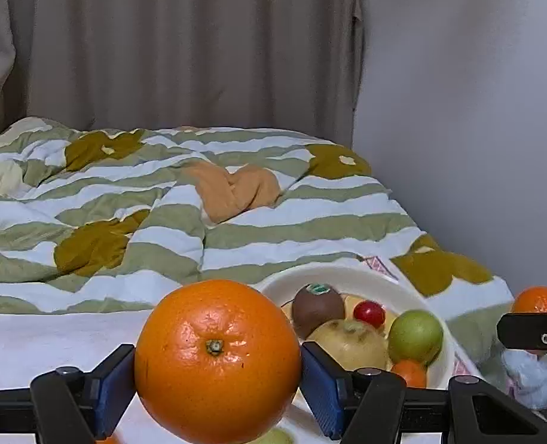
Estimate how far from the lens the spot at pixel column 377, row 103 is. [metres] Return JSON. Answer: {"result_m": 1.351}
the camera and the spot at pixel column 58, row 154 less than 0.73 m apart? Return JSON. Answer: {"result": false}
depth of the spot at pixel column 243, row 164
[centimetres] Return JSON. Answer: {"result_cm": 115.3}
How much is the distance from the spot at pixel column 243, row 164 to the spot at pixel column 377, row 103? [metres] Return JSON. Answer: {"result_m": 0.507}
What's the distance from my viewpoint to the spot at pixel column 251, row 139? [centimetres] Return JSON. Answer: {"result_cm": 132.1}
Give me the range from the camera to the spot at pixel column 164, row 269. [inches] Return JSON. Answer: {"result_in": 28.0}
